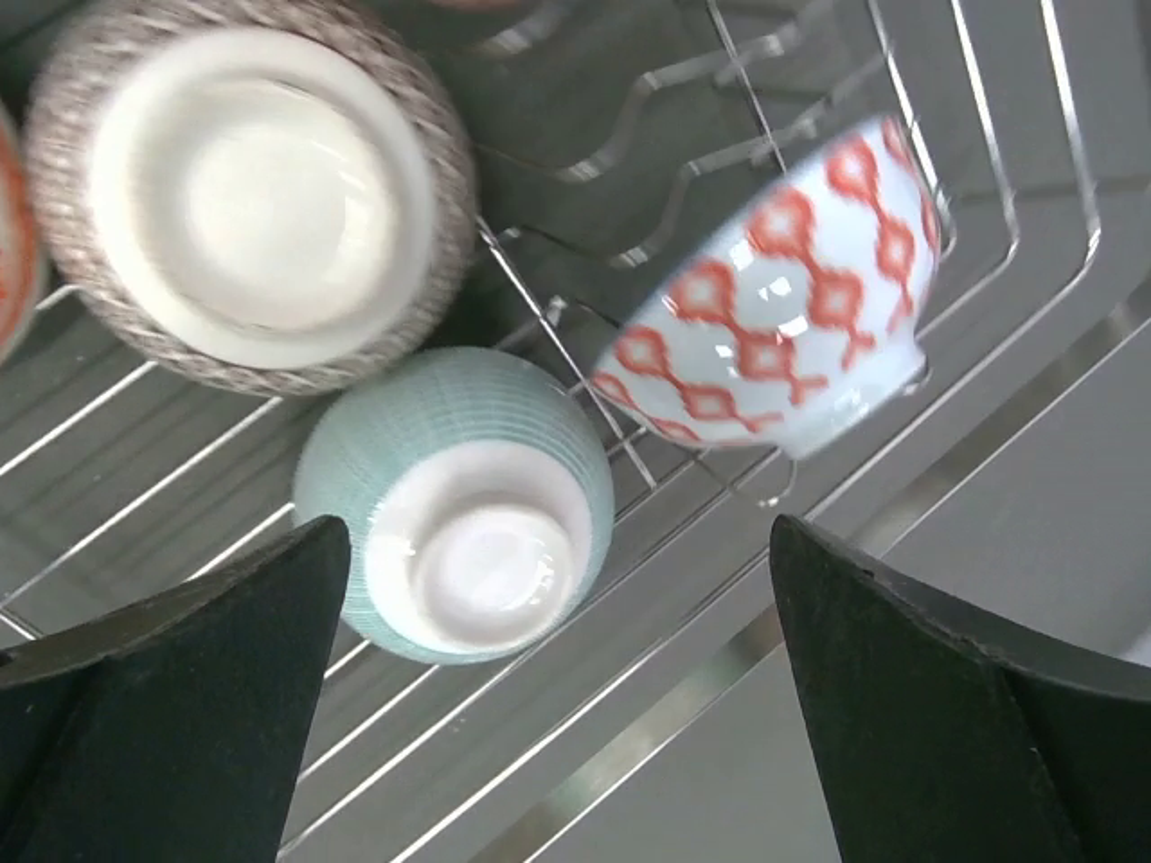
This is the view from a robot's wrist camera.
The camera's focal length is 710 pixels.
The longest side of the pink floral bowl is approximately 9.4 centimetres.
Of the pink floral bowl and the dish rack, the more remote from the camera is the dish rack.
